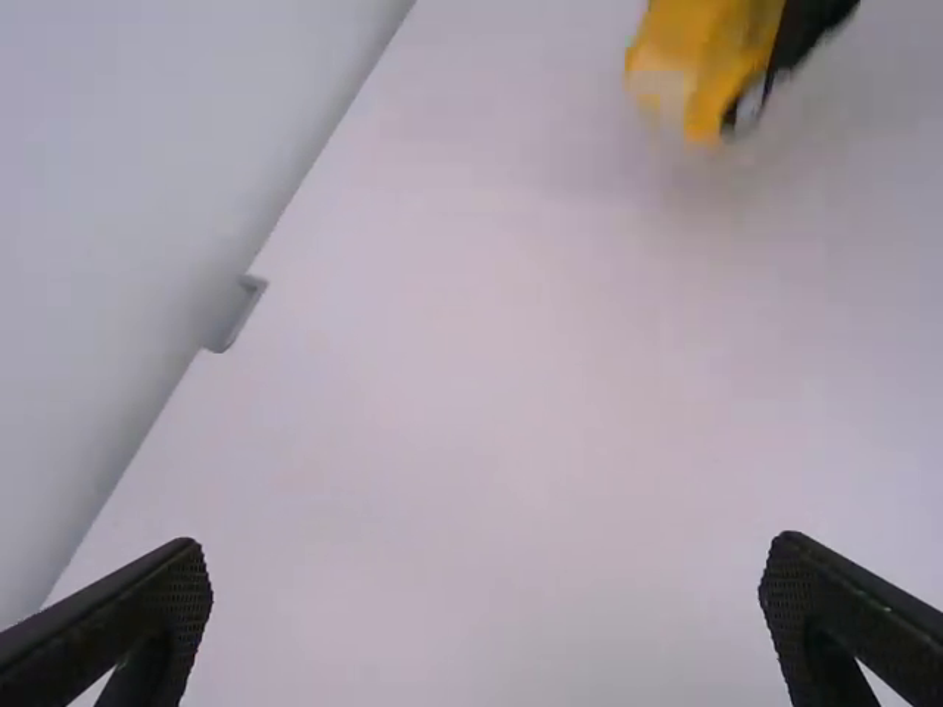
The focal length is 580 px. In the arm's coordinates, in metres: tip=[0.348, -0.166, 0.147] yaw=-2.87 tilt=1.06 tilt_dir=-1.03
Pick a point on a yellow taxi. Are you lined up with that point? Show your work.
Yellow taxi: at (712, 61)
Spot straight below the gripper: (677, 649)
Gap right in the image ≈ 0.067 m
Gap up in the image ≈ 0.196 m
Image right, in the arm's axes = (cos(yaw), sin(yaw)) = (cos(-2.87), sin(-2.87)) = (-0.963, -0.268)
Image up, in the arm's axes = (-sin(yaw), cos(yaw)) = (0.268, -0.963)
Move = gap right · image right + gap up · image up = 0.067 · (-0.963, -0.268) + 0.196 · (0.268, -0.963) = (-0.012, -0.207) m
New position = tip + move = (0.348, -0.166) + (-0.012, -0.207) = (0.336, -0.373) m
Distance to move = √((-0.012)² + (-0.207)²) = 0.207 m
Lined up (within 0.02 m)? 0.207 ≥ 0.02, so no
